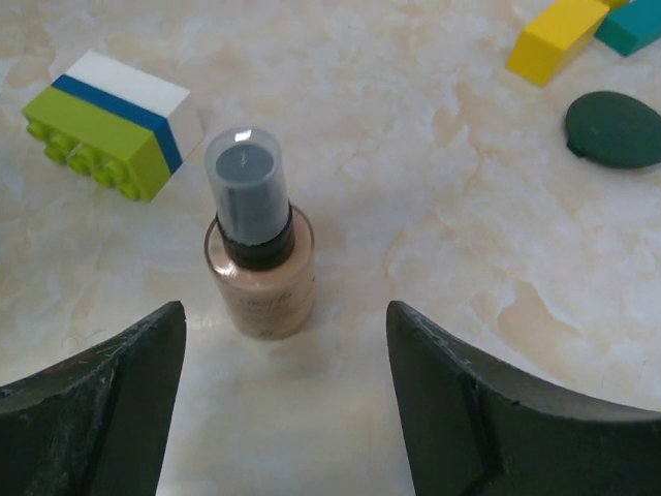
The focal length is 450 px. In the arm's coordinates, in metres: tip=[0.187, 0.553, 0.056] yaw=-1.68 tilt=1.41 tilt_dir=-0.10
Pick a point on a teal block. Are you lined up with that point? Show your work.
Teal block: at (634, 26)
Spot straight below the gripper: (287, 314)
Offset right in the image: about 0.195 m
Offset up in the image: about 0.181 m
Image right, in the arm's axes = (cos(yaw), sin(yaw)) = (cos(-1.68), sin(-1.68)) = (-0.109, -0.994)
Image up, in the arm's axes = (-sin(yaw), cos(yaw)) = (0.994, -0.109)
Move = offset right * image right + offset up * image up = 0.195 * (-0.109, -0.994) + 0.181 * (0.994, -0.109) = (0.159, -0.214) m
New position = tip + move = (0.187, 0.553) + (0.159, -0.214) = (0.346, 0.339) m
Distance to move = sqrt(0.159^2 + (-0.214)^2) = 0.267 m
Lined up (within 0.02 m)? 0.267 >= 0.02, so no
